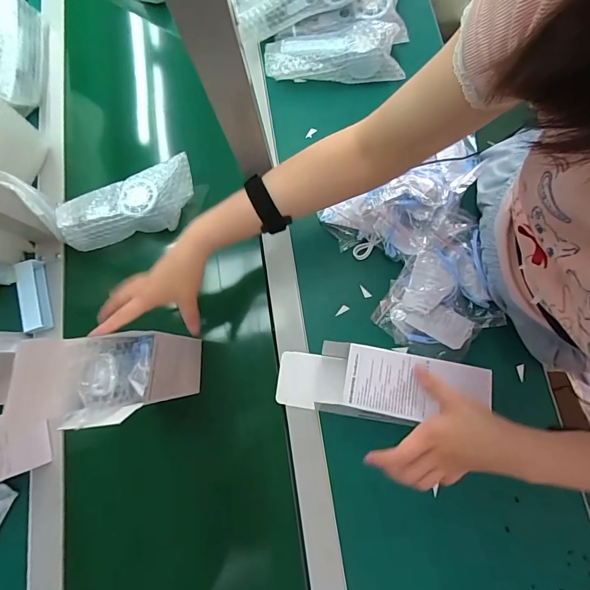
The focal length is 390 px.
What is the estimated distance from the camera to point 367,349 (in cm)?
46.6

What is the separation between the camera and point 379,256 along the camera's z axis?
1.765ft

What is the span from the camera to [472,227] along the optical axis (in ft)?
1.716

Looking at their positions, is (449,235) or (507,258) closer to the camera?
(507,258)

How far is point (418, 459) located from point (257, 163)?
1.717 ft

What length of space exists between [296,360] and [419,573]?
35.4 cm

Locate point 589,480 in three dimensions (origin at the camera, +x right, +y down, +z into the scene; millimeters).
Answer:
(244, 151, 340)

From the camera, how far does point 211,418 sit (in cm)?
77.9

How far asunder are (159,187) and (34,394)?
301 millimetres

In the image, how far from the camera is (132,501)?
0.681 metres

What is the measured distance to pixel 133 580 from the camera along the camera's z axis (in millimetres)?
630

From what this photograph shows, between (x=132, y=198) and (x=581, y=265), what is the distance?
50.8 cm

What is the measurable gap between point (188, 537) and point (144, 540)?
6.9 cm

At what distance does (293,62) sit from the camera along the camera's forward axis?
0.551m

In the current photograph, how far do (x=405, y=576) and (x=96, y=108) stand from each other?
3.536ft

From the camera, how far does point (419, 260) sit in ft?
1.640

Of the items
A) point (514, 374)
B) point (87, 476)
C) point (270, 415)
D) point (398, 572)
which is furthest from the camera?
point (270, 415)

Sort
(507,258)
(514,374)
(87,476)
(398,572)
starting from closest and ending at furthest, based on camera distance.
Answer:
(507,258) < (514,374) < (398,572) < (87,476)

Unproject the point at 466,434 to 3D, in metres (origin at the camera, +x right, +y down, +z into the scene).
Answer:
(0.163, 0.129, 0.384)

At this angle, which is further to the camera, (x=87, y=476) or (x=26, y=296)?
(x=87, y=476)

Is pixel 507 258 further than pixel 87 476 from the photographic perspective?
No

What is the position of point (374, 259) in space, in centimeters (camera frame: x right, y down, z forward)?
(11.1, -5.3, 53.9)

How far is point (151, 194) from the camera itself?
20.64 inches
